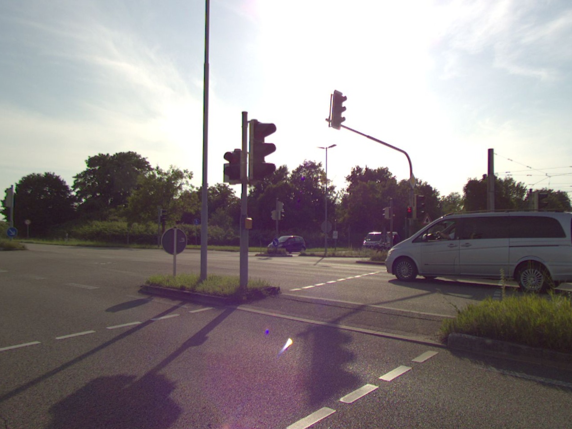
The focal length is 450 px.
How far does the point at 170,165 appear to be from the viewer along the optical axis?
51305mm

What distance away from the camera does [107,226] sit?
63742 mm

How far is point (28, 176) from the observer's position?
76.4 meters

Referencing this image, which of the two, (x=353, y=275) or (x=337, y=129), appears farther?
(x=337, y=129)

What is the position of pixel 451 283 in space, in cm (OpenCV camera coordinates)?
(456, 184, 1235)

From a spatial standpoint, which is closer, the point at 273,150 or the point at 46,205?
the point at 273,150

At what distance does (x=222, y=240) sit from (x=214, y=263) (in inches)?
1581

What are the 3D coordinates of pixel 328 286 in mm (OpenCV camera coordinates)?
(1020, 1662, 10729)

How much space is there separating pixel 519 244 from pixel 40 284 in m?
11.6

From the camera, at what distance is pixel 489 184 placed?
40570 mm

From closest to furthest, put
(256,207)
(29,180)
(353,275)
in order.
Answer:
(353,275) → (256,207) → (29,180)

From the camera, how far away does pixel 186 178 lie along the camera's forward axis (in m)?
52.2

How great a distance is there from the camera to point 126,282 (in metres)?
11.5

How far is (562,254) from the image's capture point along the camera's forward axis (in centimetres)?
997

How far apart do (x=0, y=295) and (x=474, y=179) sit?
42.2 meters

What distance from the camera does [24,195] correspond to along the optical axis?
7270cm

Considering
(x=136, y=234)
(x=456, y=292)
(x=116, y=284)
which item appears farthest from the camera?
(x=136, y=234)

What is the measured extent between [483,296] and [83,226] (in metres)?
69.9

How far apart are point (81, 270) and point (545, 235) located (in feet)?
43.7

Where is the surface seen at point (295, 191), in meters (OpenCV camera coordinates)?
(1.46, -3.46, 71.12)

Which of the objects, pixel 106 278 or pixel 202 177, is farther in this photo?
pixel 106 278

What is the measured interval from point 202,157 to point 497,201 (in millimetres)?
39343

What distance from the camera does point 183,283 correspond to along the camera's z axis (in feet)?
30.0
